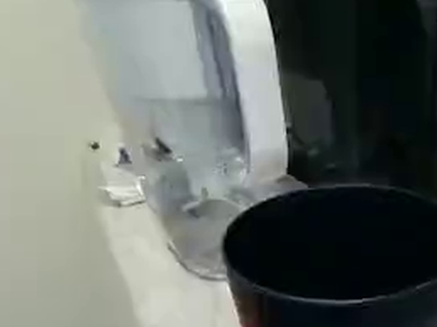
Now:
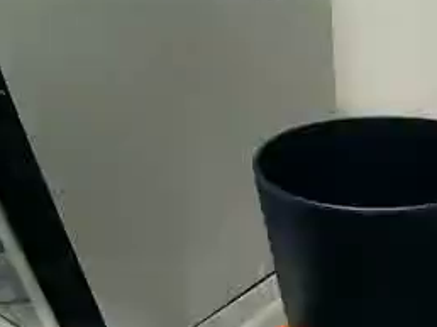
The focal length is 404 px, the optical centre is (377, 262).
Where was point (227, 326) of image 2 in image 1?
out of view
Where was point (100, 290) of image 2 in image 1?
out of view
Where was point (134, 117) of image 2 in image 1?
out of view
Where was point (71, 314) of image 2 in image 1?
out of view
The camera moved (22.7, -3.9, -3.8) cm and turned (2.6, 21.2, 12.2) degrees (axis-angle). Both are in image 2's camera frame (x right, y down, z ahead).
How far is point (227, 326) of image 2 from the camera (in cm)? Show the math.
Match in image 1: out of view, so can't triangulate
Depth by eye ~ 43.3 cm
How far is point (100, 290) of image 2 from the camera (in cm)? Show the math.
Match in image 1: out of view, so can't triangulate
Depth by eye ~ 31.0 cm
